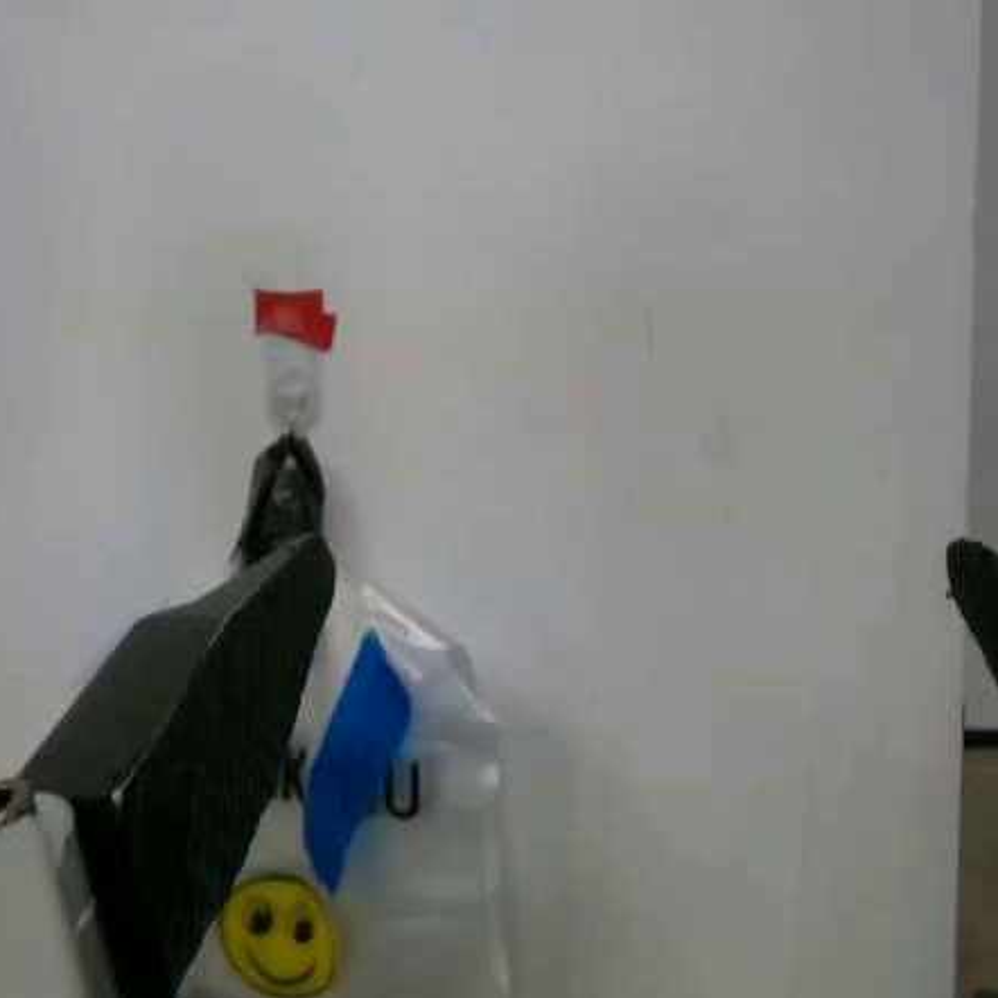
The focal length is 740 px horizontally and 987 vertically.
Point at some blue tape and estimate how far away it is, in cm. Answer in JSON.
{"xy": [373, 710], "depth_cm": 47.4}
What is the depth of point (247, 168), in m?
0.532
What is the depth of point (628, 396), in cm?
54.5
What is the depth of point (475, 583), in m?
0.541
